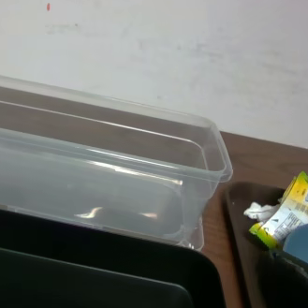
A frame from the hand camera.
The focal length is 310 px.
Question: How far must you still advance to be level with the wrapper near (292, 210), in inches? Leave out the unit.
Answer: 8.6

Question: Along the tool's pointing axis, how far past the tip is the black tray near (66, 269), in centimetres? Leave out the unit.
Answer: 13.6

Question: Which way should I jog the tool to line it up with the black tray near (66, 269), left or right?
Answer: left

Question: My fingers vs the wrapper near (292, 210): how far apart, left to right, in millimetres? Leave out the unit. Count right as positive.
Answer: 205

